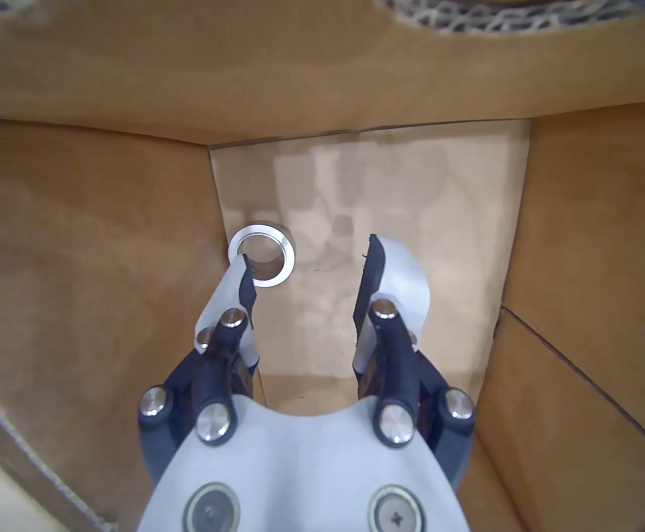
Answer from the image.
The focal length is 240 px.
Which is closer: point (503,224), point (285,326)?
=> point (503,224)
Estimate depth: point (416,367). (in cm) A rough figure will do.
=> 7
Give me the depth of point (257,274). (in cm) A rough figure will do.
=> 19
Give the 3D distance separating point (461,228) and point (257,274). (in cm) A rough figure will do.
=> 16
